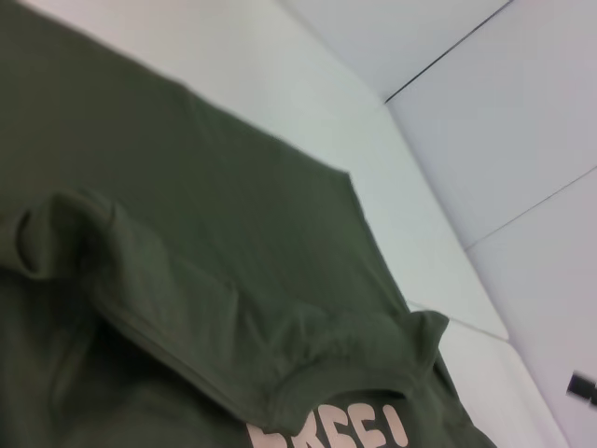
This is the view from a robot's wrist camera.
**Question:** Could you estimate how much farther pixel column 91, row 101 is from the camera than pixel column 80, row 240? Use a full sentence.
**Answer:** From the camera, pixel column 91, row 101 is more distant than pixel column 80, row 240 by 0.16 m.

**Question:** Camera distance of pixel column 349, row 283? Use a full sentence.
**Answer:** In camera coordinates, pixel column 349, row 283 has a depth of 0.56 m.

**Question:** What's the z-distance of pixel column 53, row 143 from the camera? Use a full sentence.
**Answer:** Seen from the camera, pixel column 53, row 143 lies at a depth of 0.35 m.

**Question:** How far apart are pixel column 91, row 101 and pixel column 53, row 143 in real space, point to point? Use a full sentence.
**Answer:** The 3D distance between pixel column 91, row 101 and pixel column 53, row 143 comes to 0.07 m.

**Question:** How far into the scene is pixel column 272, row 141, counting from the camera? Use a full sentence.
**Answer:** The camera is separated from pixel column 272, row 141 by 0.62 m.

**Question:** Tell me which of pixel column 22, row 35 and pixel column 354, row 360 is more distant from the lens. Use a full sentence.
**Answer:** Between pixel column 22, row 35 and pixel column 354, row 360, the more distant from the lens is pixel column 354, row 360.

